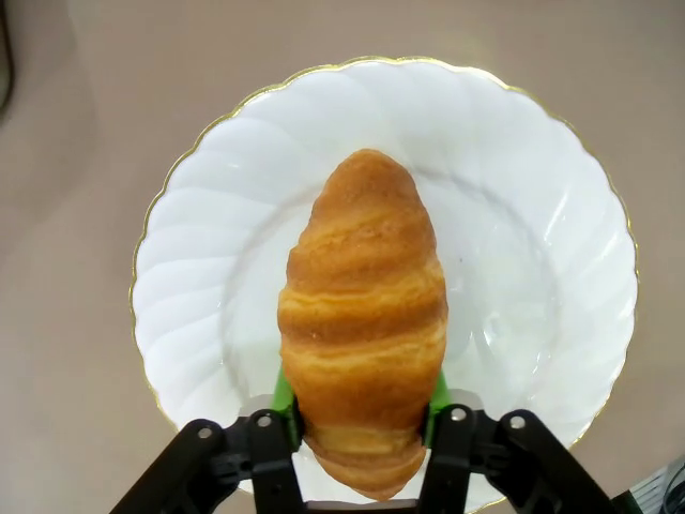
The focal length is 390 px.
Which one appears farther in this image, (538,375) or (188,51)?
(538,375)

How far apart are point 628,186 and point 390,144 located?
0.359 ft

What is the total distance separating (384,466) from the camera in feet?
0.417

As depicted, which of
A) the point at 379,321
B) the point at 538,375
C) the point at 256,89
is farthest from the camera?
the point at 538,375

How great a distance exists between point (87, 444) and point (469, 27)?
312mm

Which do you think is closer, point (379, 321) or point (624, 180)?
point (379, 321)

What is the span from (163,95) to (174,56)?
17mm

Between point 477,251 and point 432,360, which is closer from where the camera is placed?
point 432,360

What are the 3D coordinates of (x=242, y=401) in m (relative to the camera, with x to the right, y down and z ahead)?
(-0.046, 0.062, 0.164)

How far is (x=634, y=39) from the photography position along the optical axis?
0.373 feet

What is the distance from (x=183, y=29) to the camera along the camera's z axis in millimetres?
126

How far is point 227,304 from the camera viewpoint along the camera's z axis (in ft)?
0.493

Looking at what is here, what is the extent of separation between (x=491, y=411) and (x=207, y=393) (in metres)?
0.132

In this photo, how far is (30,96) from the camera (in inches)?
5.28

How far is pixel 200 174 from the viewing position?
0.130 metres

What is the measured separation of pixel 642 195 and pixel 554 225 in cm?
5.7

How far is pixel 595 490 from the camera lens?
0.069 m

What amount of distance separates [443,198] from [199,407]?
14.0cm

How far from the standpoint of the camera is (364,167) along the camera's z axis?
114mm

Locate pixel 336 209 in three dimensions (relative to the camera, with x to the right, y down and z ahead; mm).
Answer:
(-2, -17, 115)

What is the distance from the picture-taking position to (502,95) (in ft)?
0.378

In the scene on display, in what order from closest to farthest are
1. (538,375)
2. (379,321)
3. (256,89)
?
1. (379,321)
2. (256,89)
3. (538,375)

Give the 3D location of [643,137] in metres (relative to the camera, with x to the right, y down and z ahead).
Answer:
(0.133, -0.056, 0.127)
